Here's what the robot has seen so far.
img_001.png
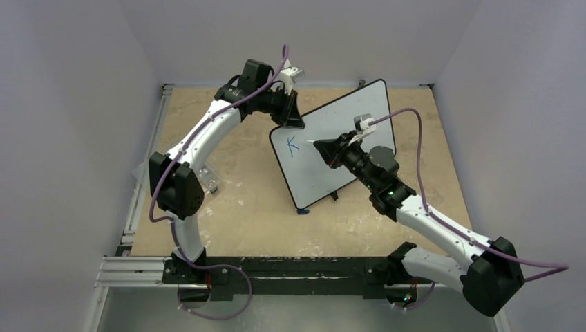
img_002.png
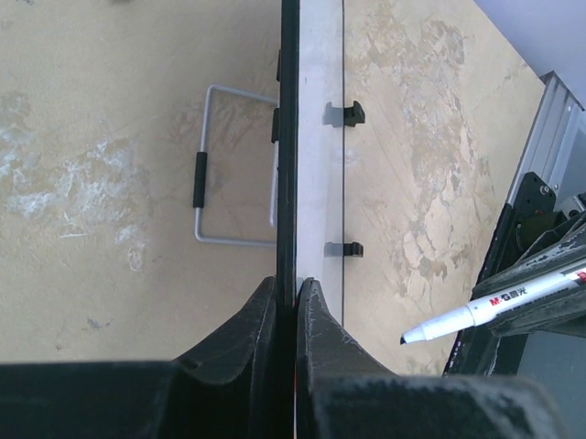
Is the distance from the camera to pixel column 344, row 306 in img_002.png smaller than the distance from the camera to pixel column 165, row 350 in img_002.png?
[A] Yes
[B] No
B
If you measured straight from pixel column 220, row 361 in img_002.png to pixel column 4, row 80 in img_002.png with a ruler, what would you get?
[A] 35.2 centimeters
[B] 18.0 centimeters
A
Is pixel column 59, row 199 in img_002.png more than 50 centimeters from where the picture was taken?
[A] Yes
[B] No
B
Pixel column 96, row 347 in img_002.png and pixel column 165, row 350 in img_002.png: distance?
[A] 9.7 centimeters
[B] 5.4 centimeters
B
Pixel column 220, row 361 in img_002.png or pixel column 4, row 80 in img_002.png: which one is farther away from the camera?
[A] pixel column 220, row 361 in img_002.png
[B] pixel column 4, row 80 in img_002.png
B
